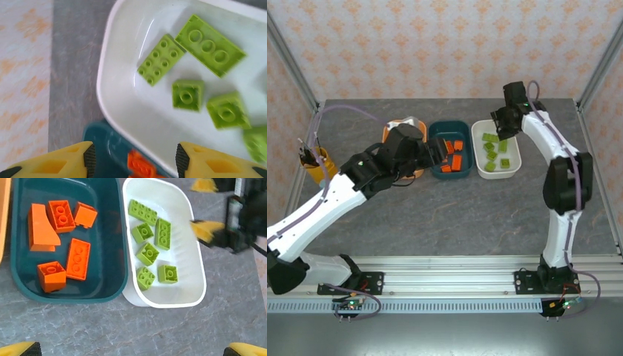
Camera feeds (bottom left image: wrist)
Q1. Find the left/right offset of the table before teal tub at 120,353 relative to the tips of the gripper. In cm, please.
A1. 2.0cm to the left

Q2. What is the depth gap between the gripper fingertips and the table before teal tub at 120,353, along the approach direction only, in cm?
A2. 23.0cm

